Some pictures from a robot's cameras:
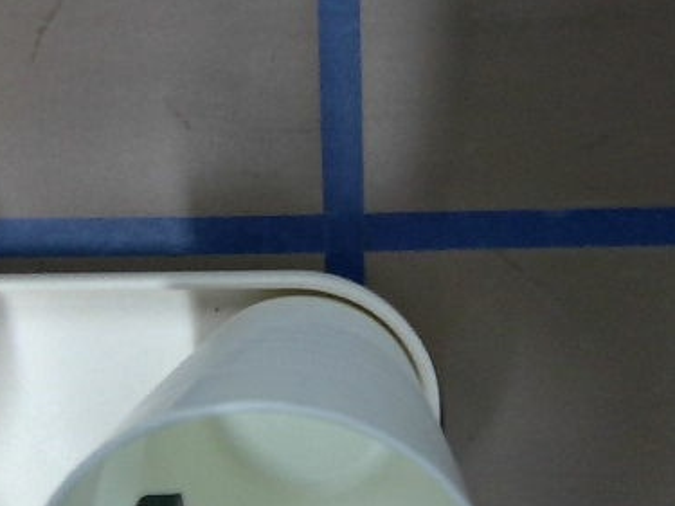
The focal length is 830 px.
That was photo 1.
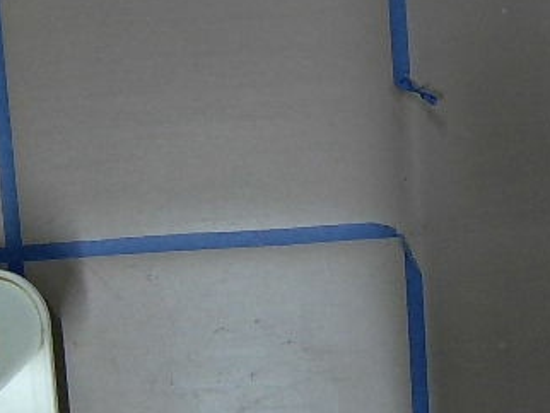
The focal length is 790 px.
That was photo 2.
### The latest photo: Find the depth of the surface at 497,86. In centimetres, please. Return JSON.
{"value_cm": 45.1}

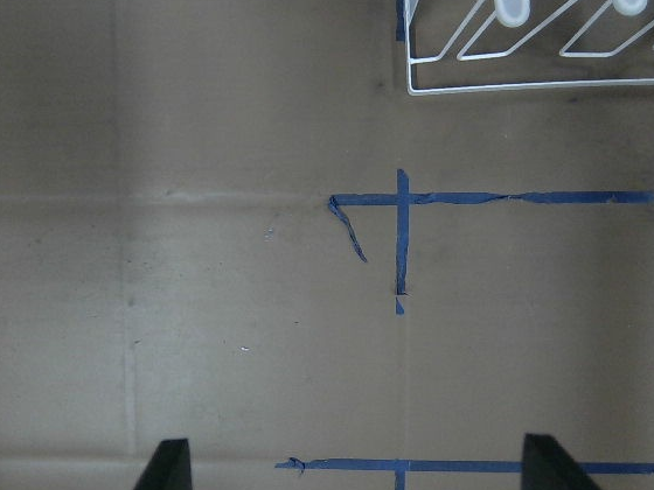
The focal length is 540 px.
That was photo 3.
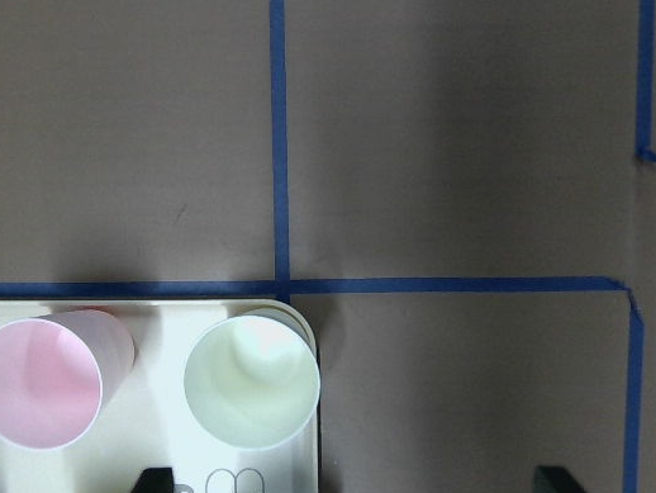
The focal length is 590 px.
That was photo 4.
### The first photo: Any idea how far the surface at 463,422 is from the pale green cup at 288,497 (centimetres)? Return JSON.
{"value_cm": 5.0}

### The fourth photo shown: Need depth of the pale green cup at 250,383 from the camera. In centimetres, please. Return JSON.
{"value_cm": 40.1}

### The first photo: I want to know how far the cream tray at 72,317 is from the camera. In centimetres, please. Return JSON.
{"value_cm": 21.3}

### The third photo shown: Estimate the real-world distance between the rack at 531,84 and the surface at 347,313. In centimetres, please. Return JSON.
{"value_cm": 25.1}

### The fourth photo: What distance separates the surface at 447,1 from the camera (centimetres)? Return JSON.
{"value_cm": 38.7}

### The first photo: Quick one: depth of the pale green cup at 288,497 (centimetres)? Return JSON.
{"value_cm": 22.4}

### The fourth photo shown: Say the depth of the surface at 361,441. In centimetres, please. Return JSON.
{"value_cm": 40.6}

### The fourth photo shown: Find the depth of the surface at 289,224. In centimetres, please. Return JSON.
{"value_cm": 39.7}

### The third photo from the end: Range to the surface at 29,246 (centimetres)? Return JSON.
{"value_cm": 49.8}

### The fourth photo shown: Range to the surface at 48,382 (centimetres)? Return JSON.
{"value_cm": 37.6}

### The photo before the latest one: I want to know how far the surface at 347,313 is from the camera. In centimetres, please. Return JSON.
{"value_cm": 48.2}

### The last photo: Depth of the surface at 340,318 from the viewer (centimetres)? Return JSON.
{"value_cm": 40.1}

